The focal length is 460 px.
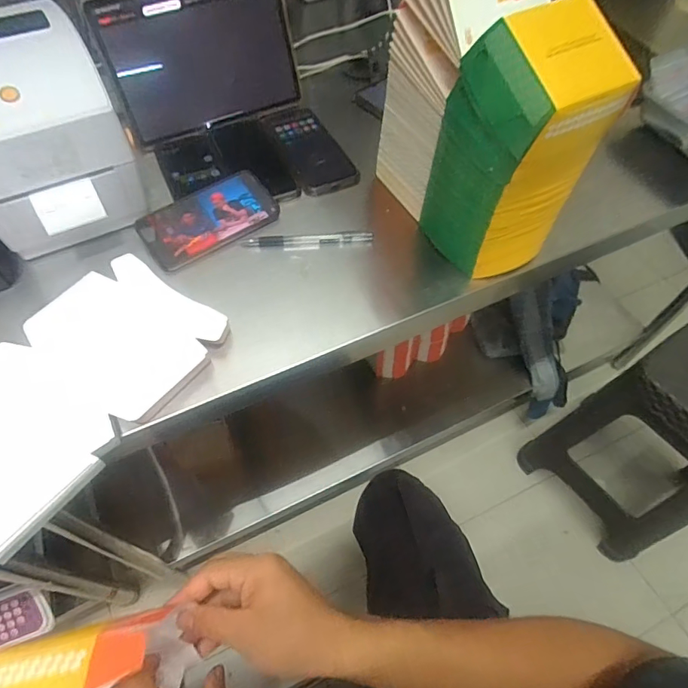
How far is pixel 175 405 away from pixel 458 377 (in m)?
0.977

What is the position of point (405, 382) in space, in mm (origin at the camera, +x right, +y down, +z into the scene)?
(183, 120, 1373)

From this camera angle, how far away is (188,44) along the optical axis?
633mm

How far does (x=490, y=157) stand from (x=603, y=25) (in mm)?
119

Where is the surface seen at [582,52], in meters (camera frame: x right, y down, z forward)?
(0.185, -0.224, 0.388)

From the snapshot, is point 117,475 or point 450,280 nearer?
point 450,280

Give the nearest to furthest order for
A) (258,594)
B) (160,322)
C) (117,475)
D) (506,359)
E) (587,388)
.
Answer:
(258,594) → (160,322) → (117,475) → (506,359) → (587,388)

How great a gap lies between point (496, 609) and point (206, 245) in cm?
59.5

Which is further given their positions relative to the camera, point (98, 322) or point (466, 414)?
point (466, 414)

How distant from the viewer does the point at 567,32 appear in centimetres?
38.8

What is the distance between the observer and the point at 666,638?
107.1 cm

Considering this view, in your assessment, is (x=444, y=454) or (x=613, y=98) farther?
(x=444, y=454)

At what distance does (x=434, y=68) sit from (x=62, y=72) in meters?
0.362

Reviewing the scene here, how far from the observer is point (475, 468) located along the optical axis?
4.254ft

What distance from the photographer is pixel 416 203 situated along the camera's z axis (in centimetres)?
58.5

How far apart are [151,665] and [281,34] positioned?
2.485 feet

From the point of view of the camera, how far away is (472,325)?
125.1 centimetres

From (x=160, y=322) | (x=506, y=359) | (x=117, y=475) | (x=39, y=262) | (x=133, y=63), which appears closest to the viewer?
(x=160, y=322)

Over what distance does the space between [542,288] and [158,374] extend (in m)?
1.013

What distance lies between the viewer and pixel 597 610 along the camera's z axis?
1134mm

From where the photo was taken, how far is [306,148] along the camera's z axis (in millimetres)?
669

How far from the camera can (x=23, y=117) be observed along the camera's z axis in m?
0.459

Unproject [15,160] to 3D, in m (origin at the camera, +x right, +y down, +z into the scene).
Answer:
(-0.326, -0.179, 0.468)
